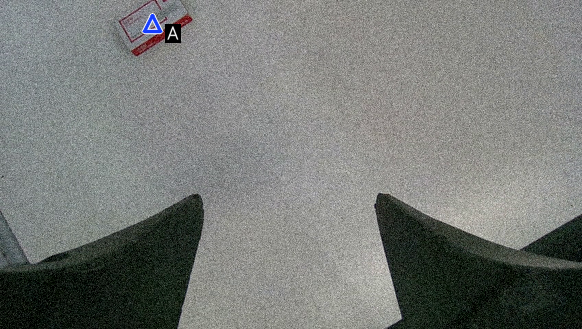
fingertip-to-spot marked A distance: 24.8 cm.
